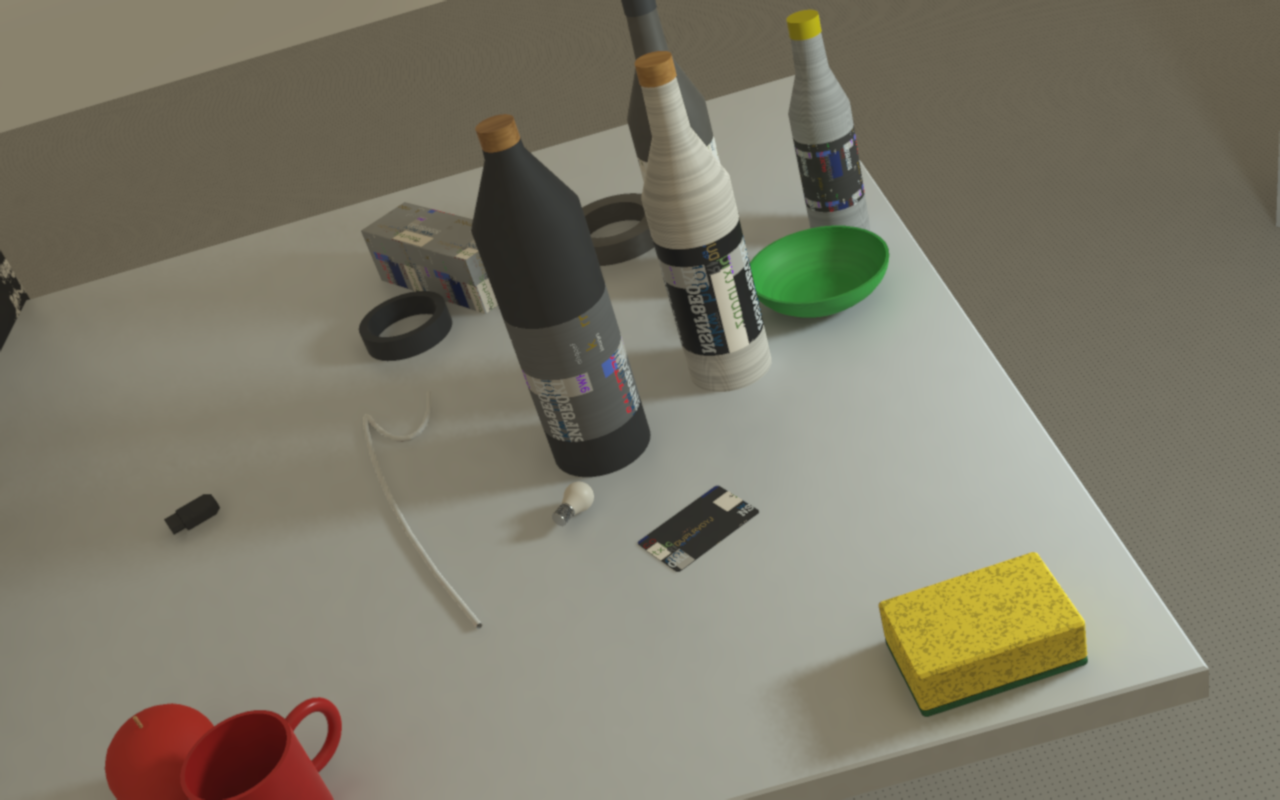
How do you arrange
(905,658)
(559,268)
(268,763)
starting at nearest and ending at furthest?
(905,658)
(268,763)
(559,268)

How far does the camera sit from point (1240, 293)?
254.4 cm

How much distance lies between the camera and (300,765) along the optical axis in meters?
0.854

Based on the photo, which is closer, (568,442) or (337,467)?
(568,442)

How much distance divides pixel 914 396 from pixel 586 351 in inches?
11.01

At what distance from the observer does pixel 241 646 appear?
3.467 ft

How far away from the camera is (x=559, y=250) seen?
3.282 ft

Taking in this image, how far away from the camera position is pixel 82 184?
465.2cm

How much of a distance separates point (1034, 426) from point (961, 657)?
28.0 cm

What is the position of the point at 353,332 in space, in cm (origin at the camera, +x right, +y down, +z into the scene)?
(-31.2, -7.3, 143.0)

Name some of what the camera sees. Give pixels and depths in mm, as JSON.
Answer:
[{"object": "bottle", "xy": [699, 242], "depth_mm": 1084}, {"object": "bulb", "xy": [573, 502], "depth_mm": 1070}]

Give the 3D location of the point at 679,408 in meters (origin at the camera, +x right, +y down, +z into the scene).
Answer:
(0.035, 0.008, 1.170)

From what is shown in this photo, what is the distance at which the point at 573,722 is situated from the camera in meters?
0.906

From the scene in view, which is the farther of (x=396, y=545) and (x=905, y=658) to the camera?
(x=396, y=545)

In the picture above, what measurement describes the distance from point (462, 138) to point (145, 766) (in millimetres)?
3425

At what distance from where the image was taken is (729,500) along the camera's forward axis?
3.451 feet

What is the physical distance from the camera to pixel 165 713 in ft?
2.990

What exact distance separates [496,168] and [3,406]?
32.28 inches
